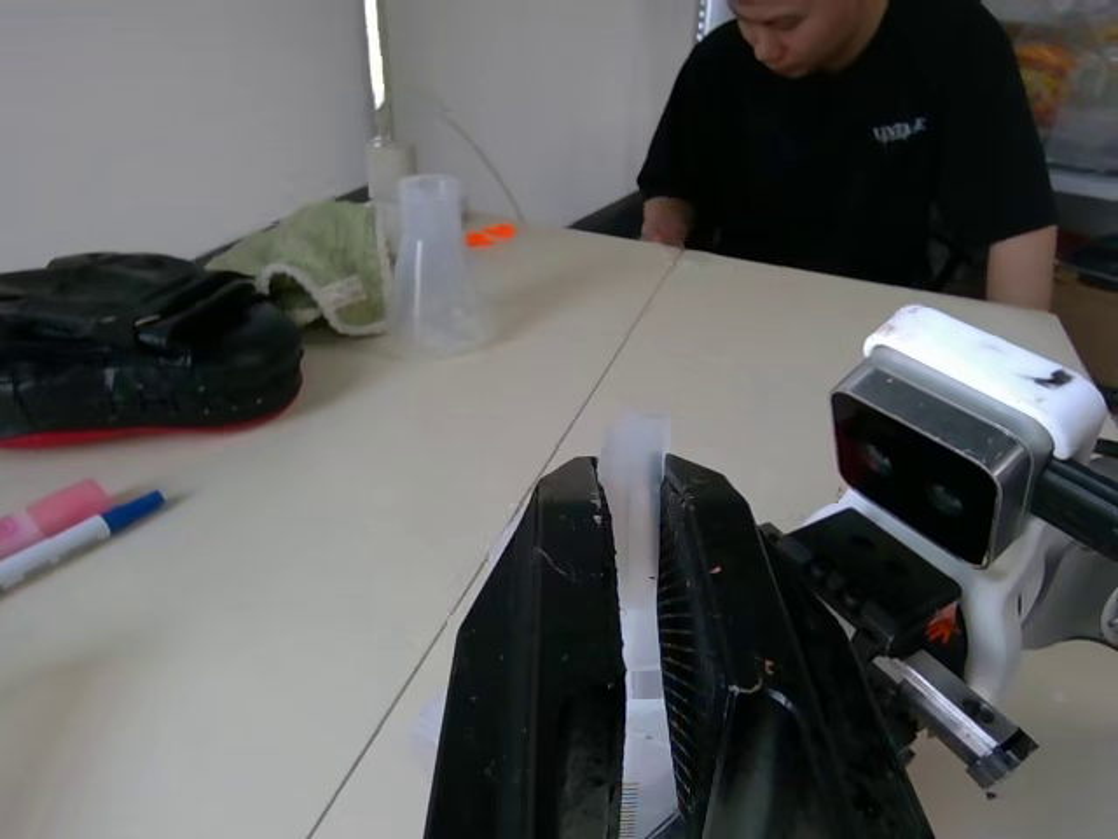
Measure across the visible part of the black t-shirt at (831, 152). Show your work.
Actual size ~ 53.1 cm
Edge pixels: (639, 180), (1033, 124)
Apparent size = sqrt((1033 - 639)**2 + (180 - 124)**2) = 398 px
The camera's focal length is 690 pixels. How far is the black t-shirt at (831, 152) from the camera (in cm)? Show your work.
Distance = focal length * actual size / apparent size = 690 * 53.1 / 398 = 92.1 cm
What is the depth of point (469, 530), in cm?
38.8
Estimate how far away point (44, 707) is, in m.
0.29
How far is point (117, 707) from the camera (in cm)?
28.8
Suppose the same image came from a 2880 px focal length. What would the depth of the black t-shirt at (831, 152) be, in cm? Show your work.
Distance = focal length * actual size / apparent size = 2880 * 53.1 / 398 = 384.2 cm
